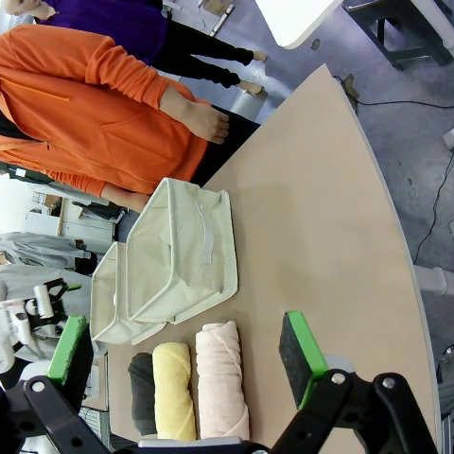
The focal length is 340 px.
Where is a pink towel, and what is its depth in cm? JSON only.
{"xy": [223, 409], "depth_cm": 48.6}
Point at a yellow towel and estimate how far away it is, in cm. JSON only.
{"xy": [175, 416], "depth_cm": 61.6}
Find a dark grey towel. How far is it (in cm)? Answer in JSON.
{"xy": [141, 364], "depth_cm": 80.6}
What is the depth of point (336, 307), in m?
0.406
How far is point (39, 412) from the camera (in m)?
0.080
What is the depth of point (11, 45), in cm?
64.2
